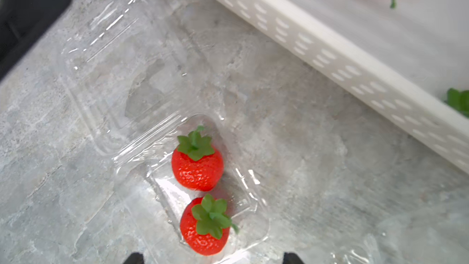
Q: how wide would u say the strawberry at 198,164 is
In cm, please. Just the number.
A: 3.8
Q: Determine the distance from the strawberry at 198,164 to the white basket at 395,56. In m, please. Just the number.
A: 0.161
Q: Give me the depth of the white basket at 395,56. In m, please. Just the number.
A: 0.171
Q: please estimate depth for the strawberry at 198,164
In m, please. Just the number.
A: 0.177
